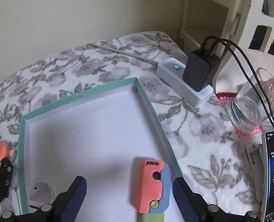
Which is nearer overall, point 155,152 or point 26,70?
point 155,152

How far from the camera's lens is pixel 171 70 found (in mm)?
278

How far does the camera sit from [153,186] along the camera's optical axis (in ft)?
0.539

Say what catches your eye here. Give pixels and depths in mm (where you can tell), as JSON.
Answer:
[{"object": "white wristband", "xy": [41, 191], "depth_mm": 170}, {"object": "black charger", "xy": [195, 75], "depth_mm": 230}, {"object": "glass jar", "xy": [250, 104]}, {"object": "white lattice chair", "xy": [269, 15]}]

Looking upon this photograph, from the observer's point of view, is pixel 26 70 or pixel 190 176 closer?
pixel 190 176

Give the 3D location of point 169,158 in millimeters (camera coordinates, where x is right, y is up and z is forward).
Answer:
(46, -64, 195)

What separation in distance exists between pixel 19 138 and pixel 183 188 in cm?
26.0

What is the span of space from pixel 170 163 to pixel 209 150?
76mm

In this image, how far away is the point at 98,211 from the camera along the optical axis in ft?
0.526

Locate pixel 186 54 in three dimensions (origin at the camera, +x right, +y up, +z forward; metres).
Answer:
(0.181, 0.212, 0.493)

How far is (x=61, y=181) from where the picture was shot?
0.183 metres

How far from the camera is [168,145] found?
0.621 ft

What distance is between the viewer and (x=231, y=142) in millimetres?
221

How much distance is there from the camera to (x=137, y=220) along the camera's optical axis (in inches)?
6.06

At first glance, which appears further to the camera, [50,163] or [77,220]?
[50,163]

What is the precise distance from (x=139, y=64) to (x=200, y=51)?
15.7 centimetres

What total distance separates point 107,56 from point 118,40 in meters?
0.095

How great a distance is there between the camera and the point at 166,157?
201mm
